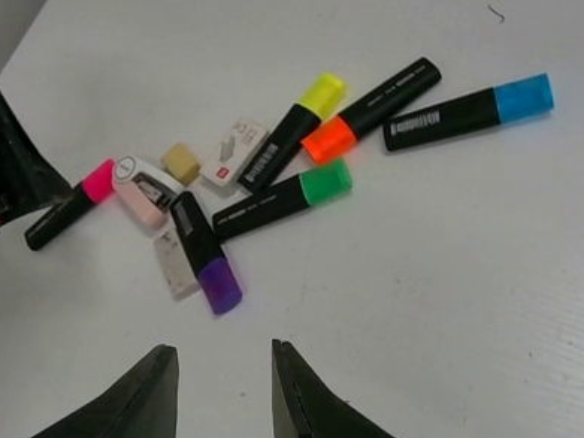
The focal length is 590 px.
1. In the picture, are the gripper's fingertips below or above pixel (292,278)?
below
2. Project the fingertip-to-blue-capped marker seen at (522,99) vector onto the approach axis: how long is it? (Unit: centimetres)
~23.7 centimetres
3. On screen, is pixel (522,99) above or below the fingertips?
above
